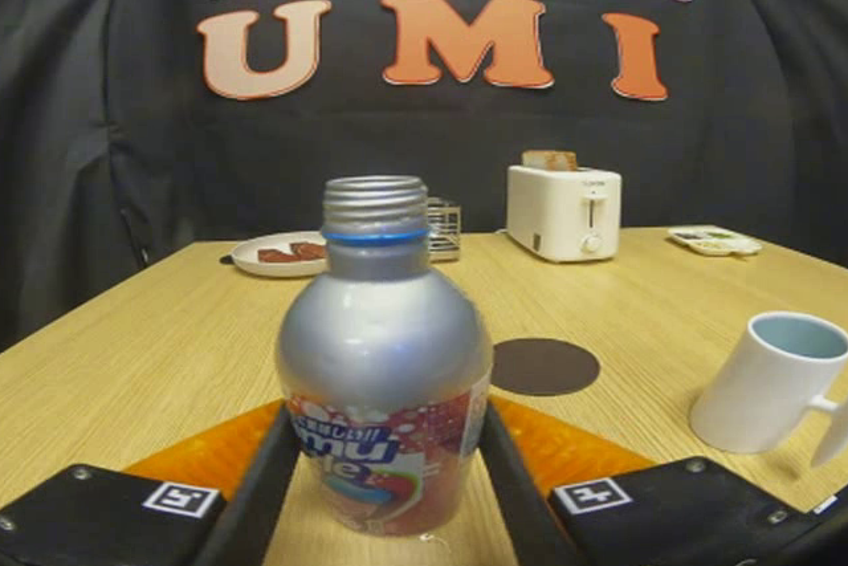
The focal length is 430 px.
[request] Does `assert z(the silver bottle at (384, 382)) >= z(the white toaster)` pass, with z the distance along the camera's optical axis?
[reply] No
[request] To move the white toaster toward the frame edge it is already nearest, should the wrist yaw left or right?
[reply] Left
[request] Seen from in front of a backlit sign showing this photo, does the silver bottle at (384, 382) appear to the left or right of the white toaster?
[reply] Left
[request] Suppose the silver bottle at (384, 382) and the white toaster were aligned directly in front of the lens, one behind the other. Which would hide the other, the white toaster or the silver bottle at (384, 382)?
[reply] The silver bottle
